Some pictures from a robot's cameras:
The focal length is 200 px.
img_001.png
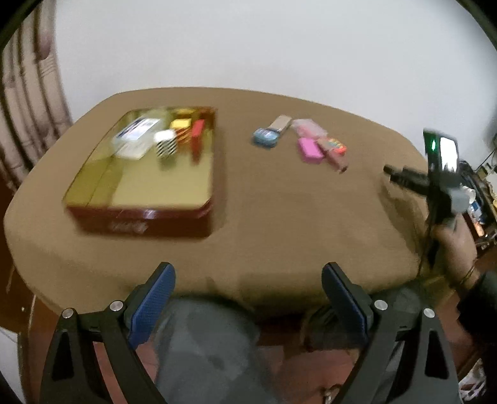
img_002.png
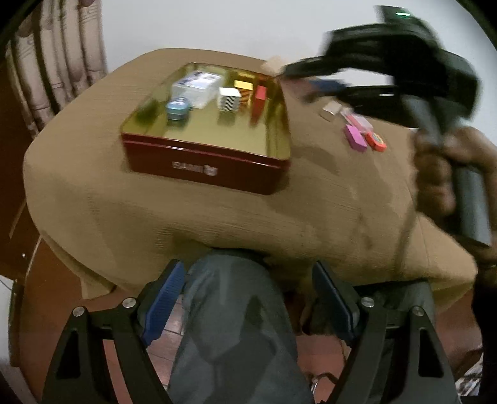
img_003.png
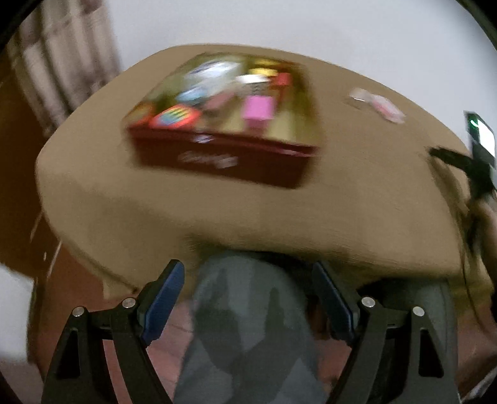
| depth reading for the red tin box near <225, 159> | 16.0 centimeters |
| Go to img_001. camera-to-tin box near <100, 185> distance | 23.9 centimeters |
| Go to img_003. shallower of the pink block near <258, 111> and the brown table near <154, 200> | the brown table |
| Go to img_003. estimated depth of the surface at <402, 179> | 21.3 centimeters |
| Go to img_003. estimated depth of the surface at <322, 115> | 26.2 centimeters |
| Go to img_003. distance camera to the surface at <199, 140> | 14.5 centimeters |
